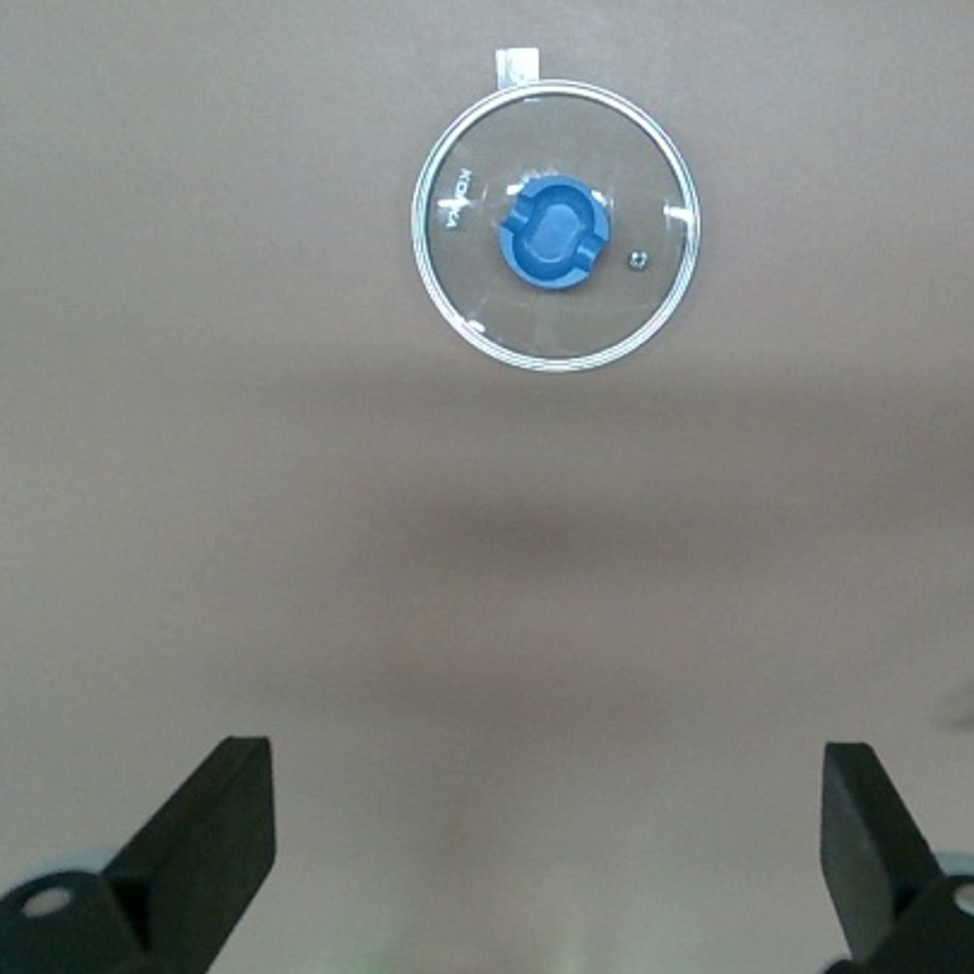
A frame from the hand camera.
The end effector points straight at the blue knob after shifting 2 cm left and 13 cm up.
